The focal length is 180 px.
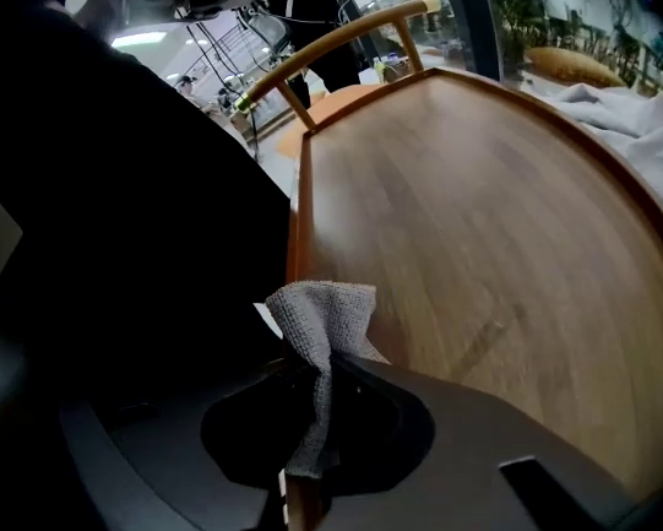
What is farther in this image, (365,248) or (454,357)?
(365,248)

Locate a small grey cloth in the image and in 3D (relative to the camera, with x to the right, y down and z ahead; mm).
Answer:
(321, 320), at (-6, 32, 106)

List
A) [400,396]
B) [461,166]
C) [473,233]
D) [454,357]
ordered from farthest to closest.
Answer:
[461,166] → [473,233] → [454,357] → [400,396]

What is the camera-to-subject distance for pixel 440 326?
0.09 metres

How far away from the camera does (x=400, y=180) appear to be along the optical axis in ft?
0.50

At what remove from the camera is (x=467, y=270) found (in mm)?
97

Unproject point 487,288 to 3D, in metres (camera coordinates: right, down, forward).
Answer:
(0.087, 0.013, 0.087)

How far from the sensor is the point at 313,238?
0.18 m

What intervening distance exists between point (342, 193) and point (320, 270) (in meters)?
0.09

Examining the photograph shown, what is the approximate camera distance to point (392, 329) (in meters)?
0.11

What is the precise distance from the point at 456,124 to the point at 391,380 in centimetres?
23.7

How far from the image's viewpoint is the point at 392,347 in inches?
3.98

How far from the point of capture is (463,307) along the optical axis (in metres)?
0.09

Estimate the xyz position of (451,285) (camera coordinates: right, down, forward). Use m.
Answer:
(0.070, 0.012, 0.099)

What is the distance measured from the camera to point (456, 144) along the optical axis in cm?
13.8

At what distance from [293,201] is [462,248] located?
17.1 cm

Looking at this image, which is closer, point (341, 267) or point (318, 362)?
point (318, 362)

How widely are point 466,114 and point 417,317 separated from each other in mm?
225
